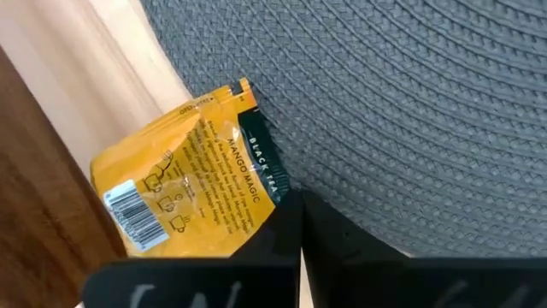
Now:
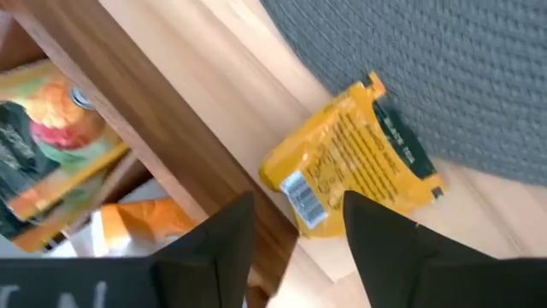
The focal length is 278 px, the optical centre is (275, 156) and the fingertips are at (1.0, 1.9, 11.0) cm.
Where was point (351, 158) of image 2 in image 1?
[206, 175]
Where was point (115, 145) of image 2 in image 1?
out of view
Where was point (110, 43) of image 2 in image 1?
out of view
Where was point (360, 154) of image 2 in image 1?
[218, 171]
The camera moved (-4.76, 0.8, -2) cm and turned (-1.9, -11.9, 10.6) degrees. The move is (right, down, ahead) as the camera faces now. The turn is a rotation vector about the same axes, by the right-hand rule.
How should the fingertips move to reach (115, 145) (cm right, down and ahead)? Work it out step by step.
In image 1: out of view, so can't triangulate
Depth by eye ~ 13.1 cm
Right of the camera = (x - centre x) * depth / focal length = (115 - 275) * 13.1 / 278 = -7.5 cm
Down from the camera = (y - centre y) * depth / focal length = (145 - 156) * 13.1 / 278 = -0.5 cm
Offset = (right, down, depth) - fingertips = (-7.5, -0.5, 13.1) - (1.0, 1.9, 11.0) = (-8.5, -2.4, 2.1) cm
Between the fingers? no
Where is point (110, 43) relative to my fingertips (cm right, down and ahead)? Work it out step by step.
In image 1: out of view, so can't triangulate
Depth by eye ~ 14.0 cm
Right of the camera = (x - centre x) * depth / focal length = (110 - 275) * 14.0 / 278 = -8.3 cm
Down from the camera = (y - centre y) * depth / focal length = (43 - 156) * 14.0 / 278 = -5.7 cm
Offset = (right, down, depth) - fingertips = (-8.3, -5.7, 14.0) - (1.0, 1.9, 11.0) = (-9.3, -7.6, 3.0) cm
Between the fingers? no
